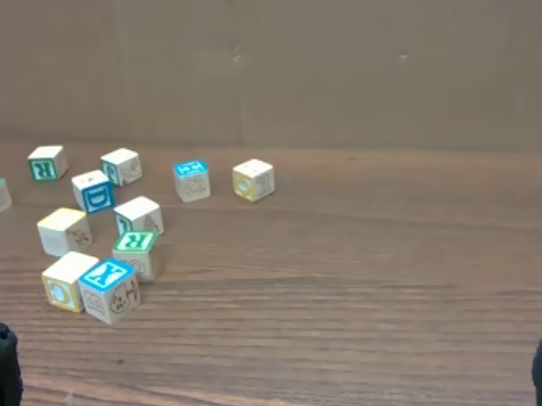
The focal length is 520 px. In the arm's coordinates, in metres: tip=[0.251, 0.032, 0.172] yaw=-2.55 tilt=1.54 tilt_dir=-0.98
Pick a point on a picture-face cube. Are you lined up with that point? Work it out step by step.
Picture-face cube: at (110, 293)
Going straight down, the gripper lands: below the picture
Offset right in the picture ≈ -0.131 m
Offset up in the picture ≈ 0.213 m
Picture right, in the arm's axes = (cos(yaw), sin(yaw)) = (cos(-2.55), sin(-2.55)) = (-0.830, -0.558)
Picture up, in the arm's axes = (-sin(yaw), cos(yaw)) = (0.558, -0.830)
Move = offset right × picture right + offset up × picture up = -0.131 × (-0.830, -0.558) + 0.213 × (0.558, -0.830) = (0.228, -0.104) m
New position = tip + move = (0.251, 0.032) + (0.228, -0.104) = (0.479, -0.072) m
Distance to move = √(0.228² + (-0.104)²) = 0.251 m
Lined up (within 0.02 m)? 0.251 ≥ 0.02, so no
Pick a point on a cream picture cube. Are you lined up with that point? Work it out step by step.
Cream picture cube: at (64, 230)
Going straight down, the gripper lands: below the picture
Offset right in the picture ≈ -0.196 m
Offset up in the picture ≈ 0.294 m
Picture right, in the arm's axes = (cos(yaw), sin(yaw)) = (cos(-2.55), sin(-2.55)) = (-0.830, -0.558)
Picture up, in the arm's axes = (-sin(yaw), cos(yaw)) = (0.558, -0.830)
Move = offset right × picture right + offset up × picture up = -0.196 × (-0.830, -0.558) + 0.294 × (0.558, -0.830) = (0.327, -0.135) m
New position = tip + move = (0.251, 0.032) + (0.327, -0.135) = (0.578, -0.103) m
Distance to move = √(0.327² + (-0.135)²) = 0.354 m
Lined up (within 0.02 m)? 0.354 ≥ 0.02, so no
